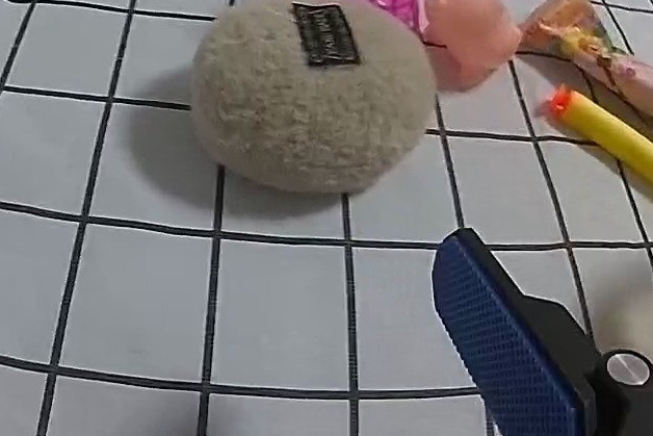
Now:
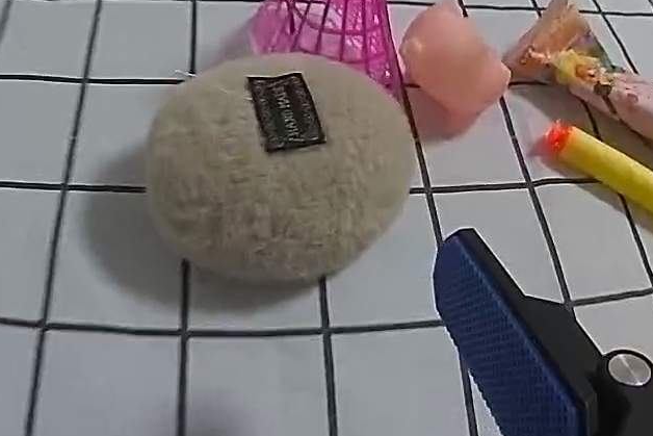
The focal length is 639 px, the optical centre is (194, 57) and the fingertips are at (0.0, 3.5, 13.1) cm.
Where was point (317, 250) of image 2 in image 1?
[346, 160]
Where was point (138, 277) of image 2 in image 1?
[176, 182]
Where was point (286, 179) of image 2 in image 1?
[324, 90]
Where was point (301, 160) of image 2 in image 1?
[337, 76]
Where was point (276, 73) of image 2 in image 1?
[317, 3]
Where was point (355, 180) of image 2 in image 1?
[384, 98]
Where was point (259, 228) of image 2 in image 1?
[297, 131]
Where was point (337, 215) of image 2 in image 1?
[366, 129]
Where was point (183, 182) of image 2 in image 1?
[230, 87]
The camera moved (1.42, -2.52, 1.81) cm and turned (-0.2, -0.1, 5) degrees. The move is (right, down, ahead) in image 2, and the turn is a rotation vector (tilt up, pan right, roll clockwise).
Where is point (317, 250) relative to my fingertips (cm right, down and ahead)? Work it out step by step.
In image 1: (346, 160)
Lens distortion: small
Without the rotation = (346, 160) rotated by (0.2, 0.1, -5) degrees = (355, 144)
Shift in y = 144 - 250 = -106 px
Pixels from centre = 144 - 57 = 87 px
Depth = (focal length * move down - pixels from centre * move ahead) / shift = (639 * (-2.52) - 87 * 1.81) / (-106) = (-1610.28 - 157.47) / (-106) = -1767.75 / (-106) = 16.7 cm
Right of the camera ≈ 3.4 cm
Down from the camera ≈ 5.3 cm
Offset = (right, down, depth) - fingertips = (3.4, 5.3, 16.7) - (0.0, 3.5, 13.1) = (3.4, 1.8, 3.6) cm
Between the fingers? no
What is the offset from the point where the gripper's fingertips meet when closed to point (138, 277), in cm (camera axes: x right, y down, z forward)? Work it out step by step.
In image 1: (176, 182)
Lens distortion: too large to triangulate
Depth by eye ≈ 17.5 cm
Right of the camera ≈ -1.6 cm
Down from the camera ≈ 6.3 cm
Offset = (right, down, depth) - fingertips = (-1.6, 6.3, 17.5) - (0.0, 3.5, 13.1) = (-1.6, 2.8, 4.4) cm
Between the fingers? no
